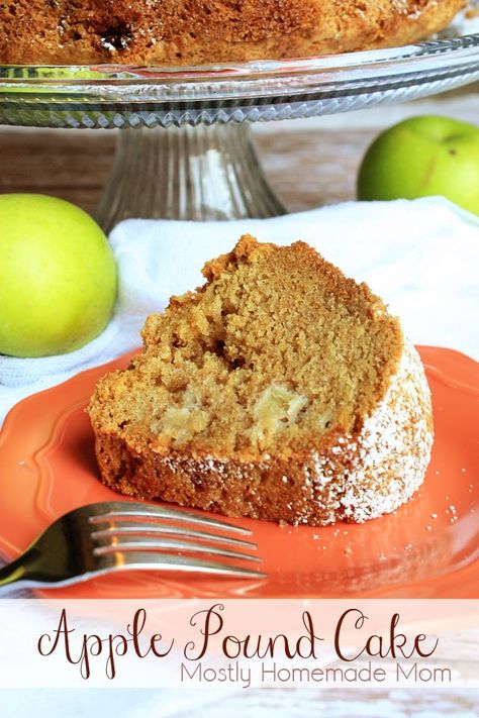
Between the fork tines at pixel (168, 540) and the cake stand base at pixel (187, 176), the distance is 313 mm.
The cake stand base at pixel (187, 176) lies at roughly 737 mm from the camera.
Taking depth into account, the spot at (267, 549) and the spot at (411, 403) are 70 mm apart.
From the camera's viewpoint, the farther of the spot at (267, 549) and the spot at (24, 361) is the spot at (24, 361).
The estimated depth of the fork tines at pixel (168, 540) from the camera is 459 mm.
